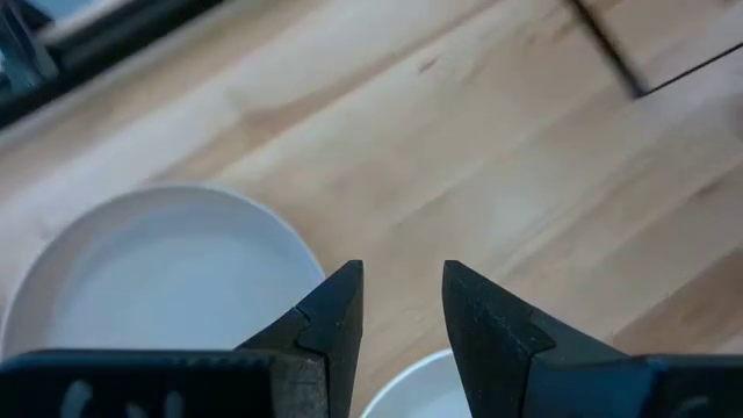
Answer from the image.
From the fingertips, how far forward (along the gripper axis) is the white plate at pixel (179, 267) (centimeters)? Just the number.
11.0
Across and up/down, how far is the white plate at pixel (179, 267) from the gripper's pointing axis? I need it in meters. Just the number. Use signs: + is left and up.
[0.131, -0.056]
